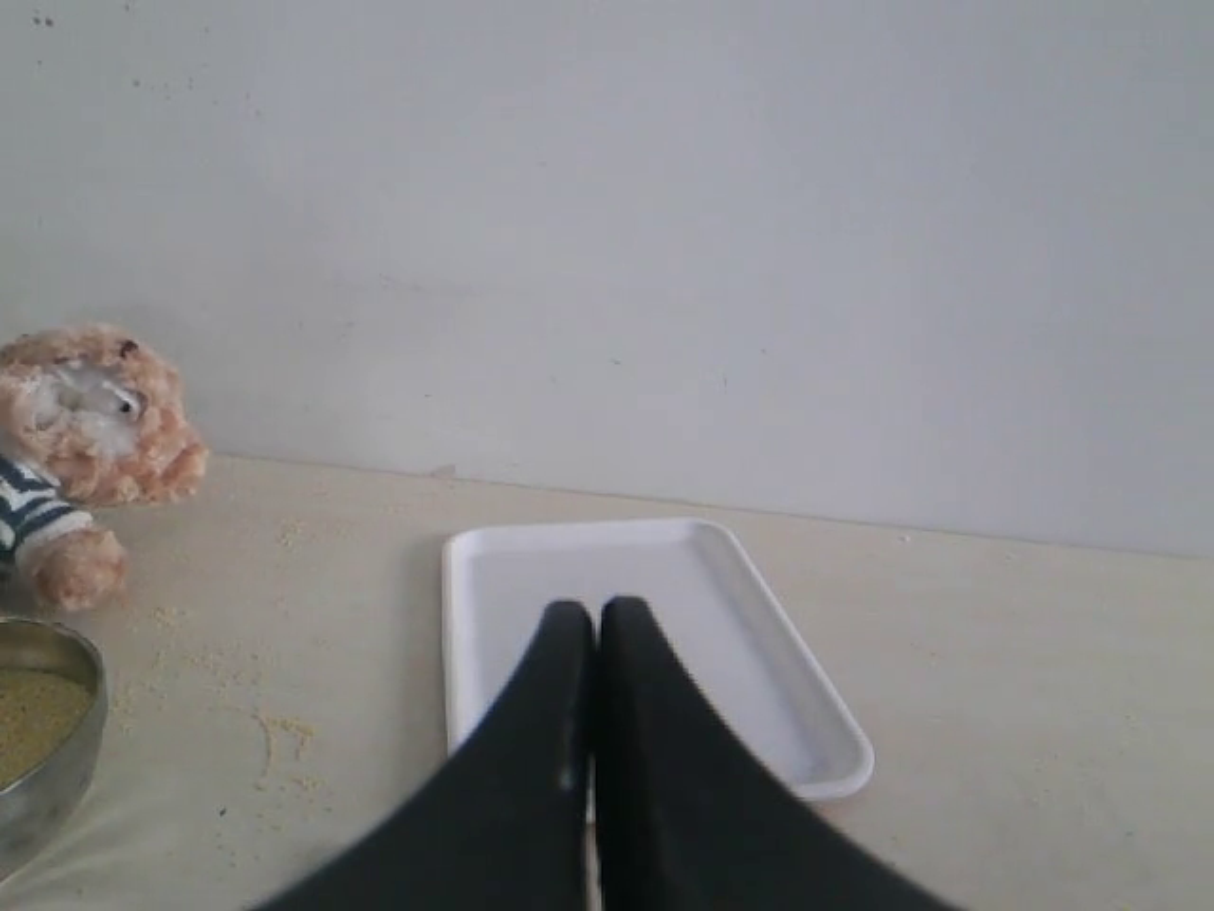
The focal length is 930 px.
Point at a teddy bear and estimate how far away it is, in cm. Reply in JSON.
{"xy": [99, 435], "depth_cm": 53.7}
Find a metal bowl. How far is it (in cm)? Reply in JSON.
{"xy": [35, 805], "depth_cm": 33.7}
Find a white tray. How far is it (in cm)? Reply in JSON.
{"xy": [735, 640], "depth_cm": 54.2}
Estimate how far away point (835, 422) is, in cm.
66.5
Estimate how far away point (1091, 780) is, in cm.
45.1
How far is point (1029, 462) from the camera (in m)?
0.658
